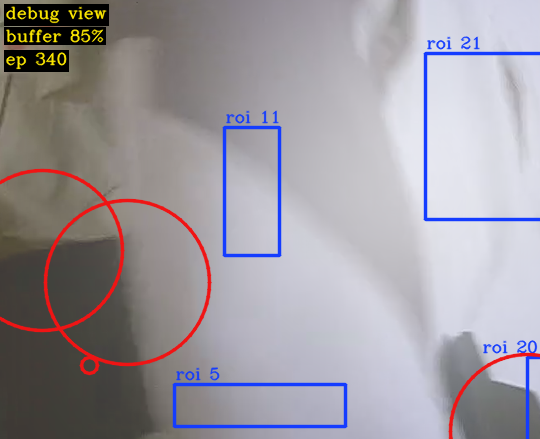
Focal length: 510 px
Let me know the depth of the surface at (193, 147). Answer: around 7.3 cm
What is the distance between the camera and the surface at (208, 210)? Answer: around 7.0 cm
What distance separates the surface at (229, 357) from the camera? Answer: around 6.6 cm
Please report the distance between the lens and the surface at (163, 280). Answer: around 7.1 cm
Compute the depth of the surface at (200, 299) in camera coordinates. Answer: around 6.8 cm
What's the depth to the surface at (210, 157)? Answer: around 7.2 cm
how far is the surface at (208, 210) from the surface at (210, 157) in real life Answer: around 0.8 cm
